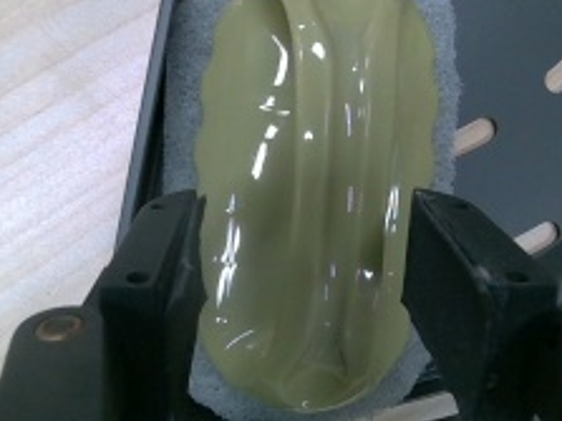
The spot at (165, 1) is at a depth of 5.0 inches.
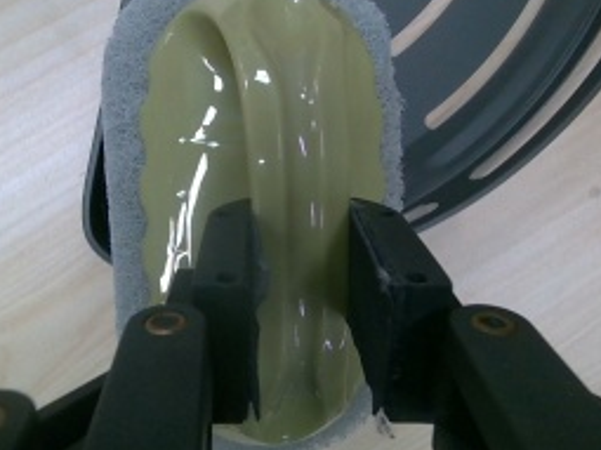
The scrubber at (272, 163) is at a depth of 3.8 inches.
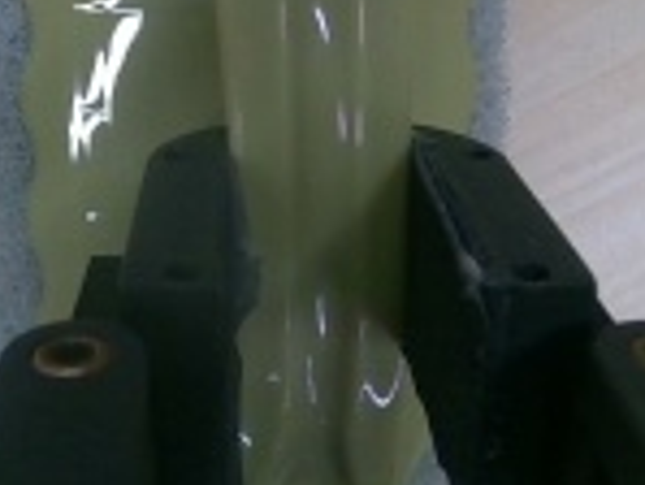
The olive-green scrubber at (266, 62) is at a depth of 3.7 inches.
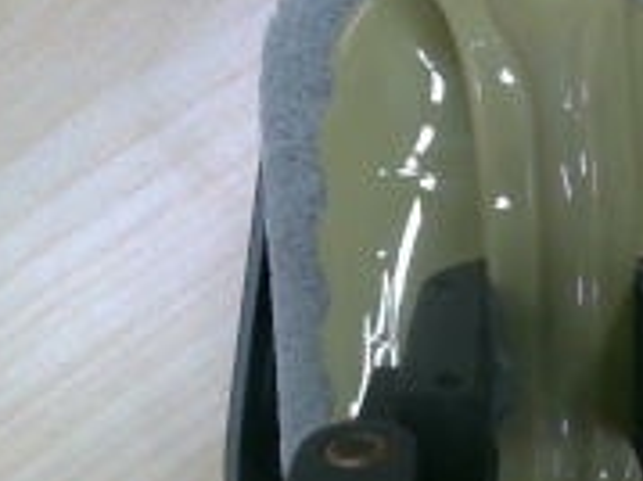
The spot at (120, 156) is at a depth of 8.3 inches.
